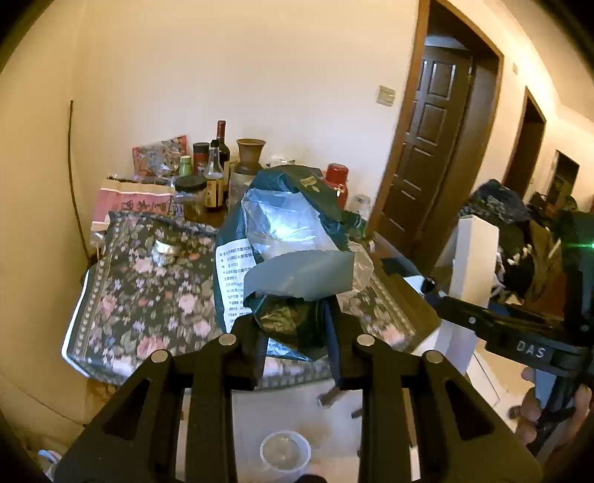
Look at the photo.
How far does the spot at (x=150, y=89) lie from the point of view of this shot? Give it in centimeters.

About 58.1 centimeters.

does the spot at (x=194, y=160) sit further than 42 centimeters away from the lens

Yes.

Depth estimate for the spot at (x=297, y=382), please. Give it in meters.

About 0.383 meters.

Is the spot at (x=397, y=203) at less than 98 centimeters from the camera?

No.

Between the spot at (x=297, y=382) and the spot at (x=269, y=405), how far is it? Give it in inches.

About 25.2 inches.

